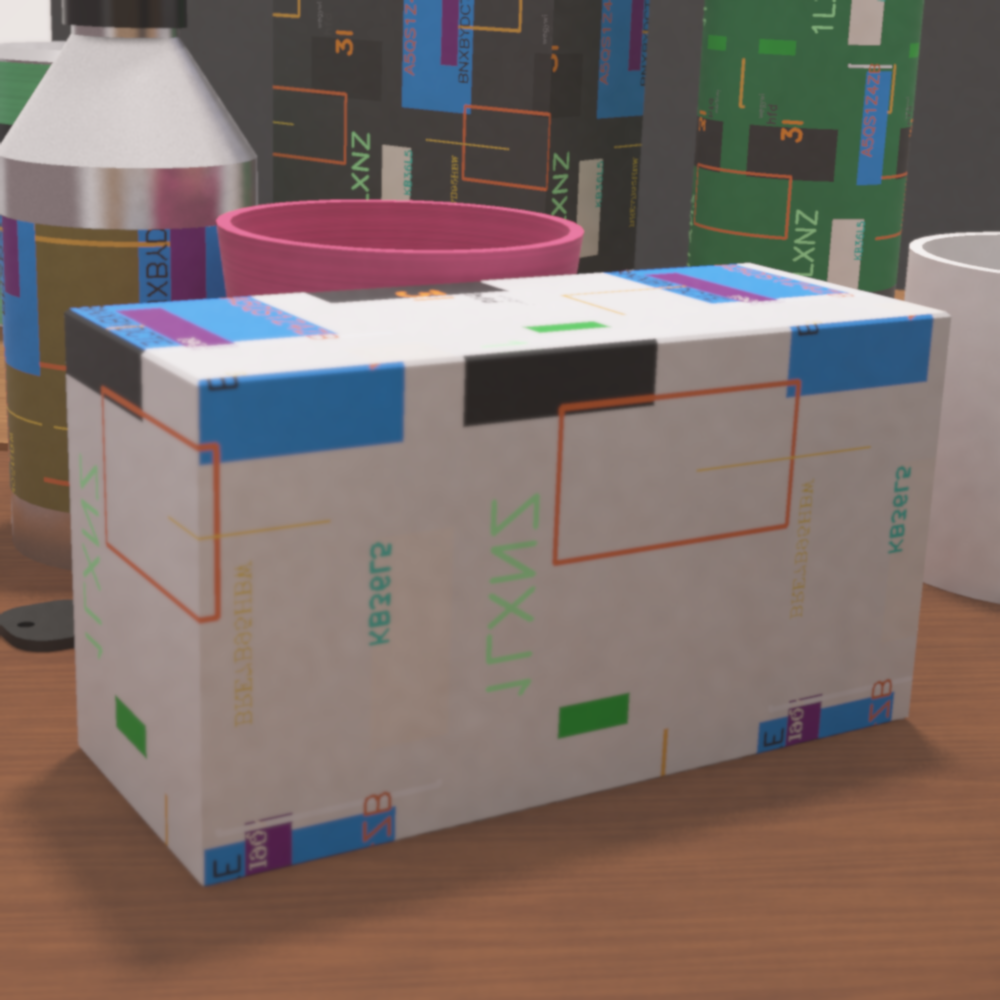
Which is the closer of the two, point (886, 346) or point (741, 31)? Point (886, 346).
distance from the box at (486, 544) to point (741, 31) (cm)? Around 35.8 centimeters.
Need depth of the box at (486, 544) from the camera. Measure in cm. Around 31.4 centimeters.
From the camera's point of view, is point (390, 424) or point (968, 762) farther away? Point (968, 762).
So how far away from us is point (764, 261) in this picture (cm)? Around 63.2 centimeters.
